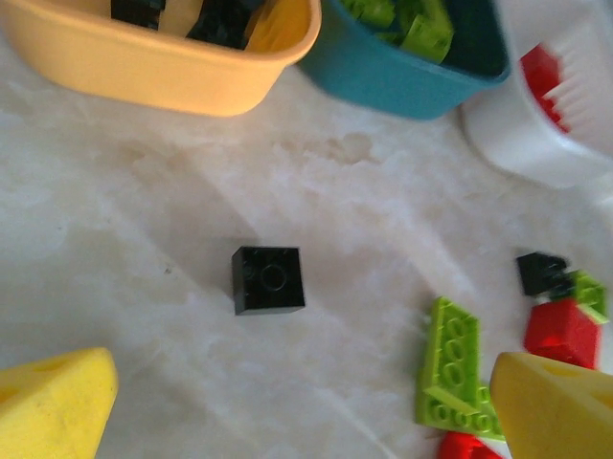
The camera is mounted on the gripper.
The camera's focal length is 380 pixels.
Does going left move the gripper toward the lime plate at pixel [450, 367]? no
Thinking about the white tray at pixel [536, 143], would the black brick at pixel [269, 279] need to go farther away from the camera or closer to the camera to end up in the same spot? farther
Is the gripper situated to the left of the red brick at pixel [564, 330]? yes
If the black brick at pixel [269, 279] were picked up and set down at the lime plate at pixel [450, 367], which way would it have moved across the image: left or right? right
